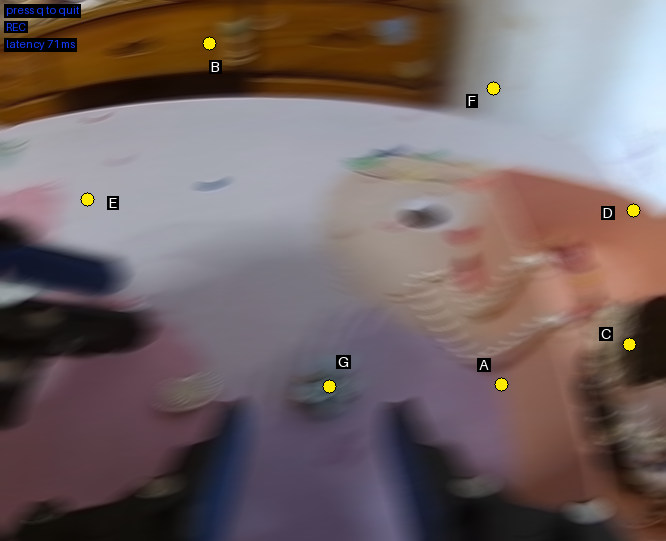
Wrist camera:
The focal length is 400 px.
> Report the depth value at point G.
roughly 147 mm
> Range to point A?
roughly 151 mm
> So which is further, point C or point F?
point F
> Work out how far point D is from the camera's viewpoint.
roughly 188 mm
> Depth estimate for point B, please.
roughly 638 mm
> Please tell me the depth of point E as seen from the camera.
roughly 225 mm
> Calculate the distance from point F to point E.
roughly 409 mm
